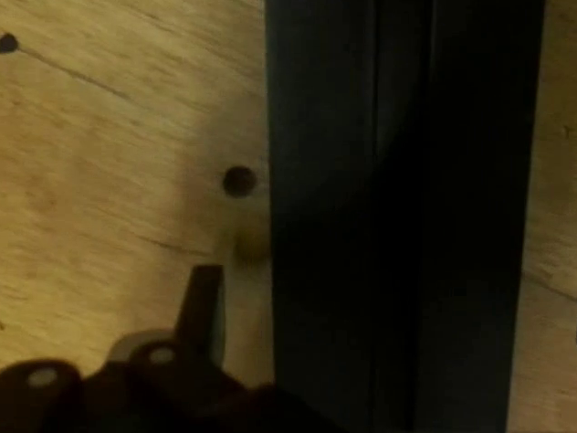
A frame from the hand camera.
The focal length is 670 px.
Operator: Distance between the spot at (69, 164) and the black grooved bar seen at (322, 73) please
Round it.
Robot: It's about 7 centimeters.
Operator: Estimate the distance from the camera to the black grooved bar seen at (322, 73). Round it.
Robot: It's 16 centimeters away.
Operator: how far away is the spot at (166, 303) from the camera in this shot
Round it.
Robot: I'd say 19 centimeters.
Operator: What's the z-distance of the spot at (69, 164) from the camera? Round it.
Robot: The camera is 18 centimeters from the spot at (69, 164).
